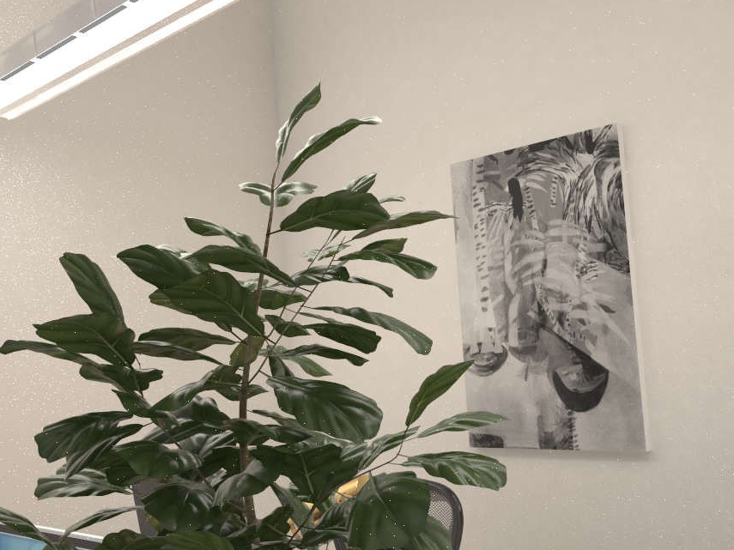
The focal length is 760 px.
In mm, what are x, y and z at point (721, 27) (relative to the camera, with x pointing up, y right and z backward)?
(845, 1208, -2590)

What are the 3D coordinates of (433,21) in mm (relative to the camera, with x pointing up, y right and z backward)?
(1120, 296, -3385)

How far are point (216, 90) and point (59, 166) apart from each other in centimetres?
95

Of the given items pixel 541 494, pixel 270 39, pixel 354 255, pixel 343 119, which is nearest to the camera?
pixel 354 255

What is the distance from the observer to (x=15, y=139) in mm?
2926

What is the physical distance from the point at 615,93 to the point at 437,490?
1581 millimetres

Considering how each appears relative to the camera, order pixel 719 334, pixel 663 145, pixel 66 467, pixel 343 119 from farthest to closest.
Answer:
pixel 343 119 > pixel 663 145 > pixel 719 334 > pixel 66 467

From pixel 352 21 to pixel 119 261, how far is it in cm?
159

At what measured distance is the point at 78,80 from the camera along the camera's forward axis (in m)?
2.29

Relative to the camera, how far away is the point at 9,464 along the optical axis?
9.02 ft

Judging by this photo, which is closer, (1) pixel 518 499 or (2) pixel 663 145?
(2) pixel 663 145

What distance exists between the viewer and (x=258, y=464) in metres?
0.68

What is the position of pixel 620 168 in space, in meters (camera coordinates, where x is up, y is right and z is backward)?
(0.38, 0.92, -2.74)

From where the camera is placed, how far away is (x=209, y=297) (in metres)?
0.70

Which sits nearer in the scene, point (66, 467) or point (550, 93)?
point (66, 467)

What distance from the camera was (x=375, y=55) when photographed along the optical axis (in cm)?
360

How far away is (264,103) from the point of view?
3.95 m

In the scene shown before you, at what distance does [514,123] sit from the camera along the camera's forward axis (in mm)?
3093

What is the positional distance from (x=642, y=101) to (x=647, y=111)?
42 millimetres

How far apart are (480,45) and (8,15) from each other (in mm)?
1864

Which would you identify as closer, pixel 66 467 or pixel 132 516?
pixel 66 467

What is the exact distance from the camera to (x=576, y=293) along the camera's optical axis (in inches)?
111

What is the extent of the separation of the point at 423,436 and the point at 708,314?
7.07ft
